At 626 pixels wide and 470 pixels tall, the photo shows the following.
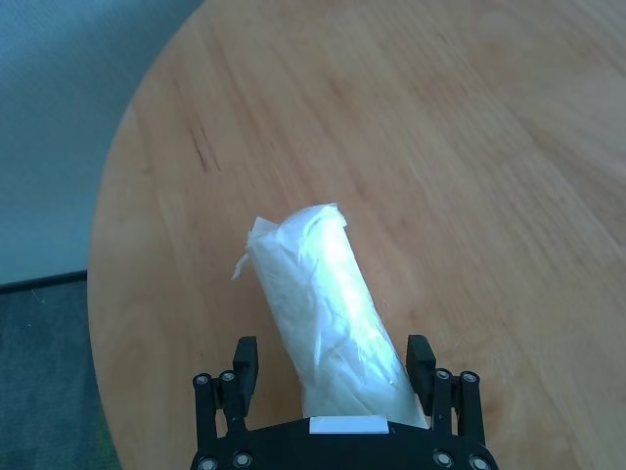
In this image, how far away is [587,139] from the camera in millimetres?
228

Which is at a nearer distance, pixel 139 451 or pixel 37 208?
pixel 139 451

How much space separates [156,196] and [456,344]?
0.647ft

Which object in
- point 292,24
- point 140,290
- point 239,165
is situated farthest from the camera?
point 292,24

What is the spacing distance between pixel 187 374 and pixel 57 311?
40.89 inches

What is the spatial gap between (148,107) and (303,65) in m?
0.116

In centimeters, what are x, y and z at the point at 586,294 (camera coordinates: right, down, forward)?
(14.3, 2.8, 19.5)

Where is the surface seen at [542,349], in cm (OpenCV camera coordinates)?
(11.5, 5.4, 18.7)

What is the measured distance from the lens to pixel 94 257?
0.763ft

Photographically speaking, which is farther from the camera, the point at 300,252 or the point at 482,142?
the point at 482,142

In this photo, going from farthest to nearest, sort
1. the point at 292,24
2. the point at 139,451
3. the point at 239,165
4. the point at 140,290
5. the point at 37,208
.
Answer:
1. the point at 37,208
2. the point at 292,24
3. the point at 239,165
4. the point at 140,290
5. the point at 139,451

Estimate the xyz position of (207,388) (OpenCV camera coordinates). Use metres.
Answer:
(-0.035, 0.052, 0.134)

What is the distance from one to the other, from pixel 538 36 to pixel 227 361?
0.293 m

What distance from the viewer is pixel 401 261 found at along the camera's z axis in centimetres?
21.2

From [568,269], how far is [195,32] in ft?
1.000

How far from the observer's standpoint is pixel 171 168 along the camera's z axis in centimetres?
25.2

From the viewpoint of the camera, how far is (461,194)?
8.81 inches

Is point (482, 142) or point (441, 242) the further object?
point (482, 142)

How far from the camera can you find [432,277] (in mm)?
207

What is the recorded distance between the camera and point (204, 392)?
13.3 cm

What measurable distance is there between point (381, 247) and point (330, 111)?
0.102 metres

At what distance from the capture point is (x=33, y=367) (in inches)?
38.42

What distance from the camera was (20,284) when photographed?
1.019 m
